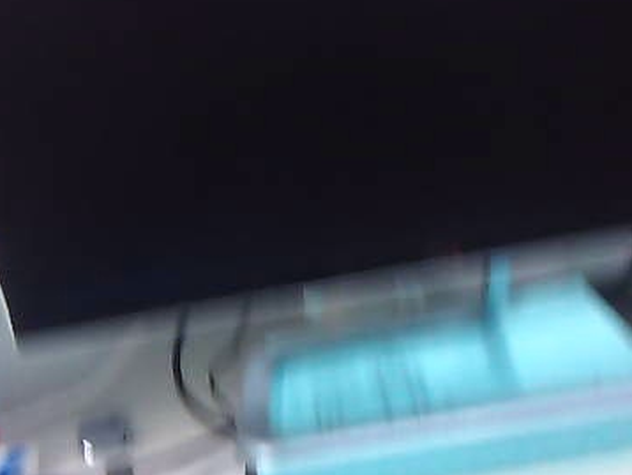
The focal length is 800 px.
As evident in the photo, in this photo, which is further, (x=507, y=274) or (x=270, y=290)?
(x=507, y=274)

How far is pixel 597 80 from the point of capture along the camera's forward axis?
0.460 m

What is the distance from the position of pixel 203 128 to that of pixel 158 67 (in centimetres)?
4.1

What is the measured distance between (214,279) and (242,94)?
0.114 meters

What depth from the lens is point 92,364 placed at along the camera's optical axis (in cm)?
68.7

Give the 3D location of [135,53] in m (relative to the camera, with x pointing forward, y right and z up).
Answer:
(0.443, -0.099, 0.100)

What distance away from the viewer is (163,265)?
484 mm

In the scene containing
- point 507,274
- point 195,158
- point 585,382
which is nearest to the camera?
point 195,158

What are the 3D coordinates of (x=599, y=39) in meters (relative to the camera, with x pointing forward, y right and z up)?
(0.453, 0.160, 0.111)

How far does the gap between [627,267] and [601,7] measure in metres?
0.293

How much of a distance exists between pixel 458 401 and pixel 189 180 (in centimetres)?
21.8

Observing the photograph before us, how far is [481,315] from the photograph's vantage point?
61.3 cm

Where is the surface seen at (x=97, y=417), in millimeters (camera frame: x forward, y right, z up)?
(702, -190, -157)

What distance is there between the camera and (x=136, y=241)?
0.477 m

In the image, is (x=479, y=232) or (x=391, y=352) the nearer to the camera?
(x=479, y=232)

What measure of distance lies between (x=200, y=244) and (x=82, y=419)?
30.1 centimetres

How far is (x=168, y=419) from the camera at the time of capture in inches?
27.76

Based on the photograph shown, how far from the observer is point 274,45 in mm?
445

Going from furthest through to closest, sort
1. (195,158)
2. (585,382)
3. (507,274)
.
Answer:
(507,274) > (585,382) > (195,158)

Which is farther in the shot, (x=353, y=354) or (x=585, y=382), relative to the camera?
(x=353, y=354)

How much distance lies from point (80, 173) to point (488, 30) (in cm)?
24.4

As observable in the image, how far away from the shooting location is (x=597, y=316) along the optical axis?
580 millimetres

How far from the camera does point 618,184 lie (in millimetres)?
481
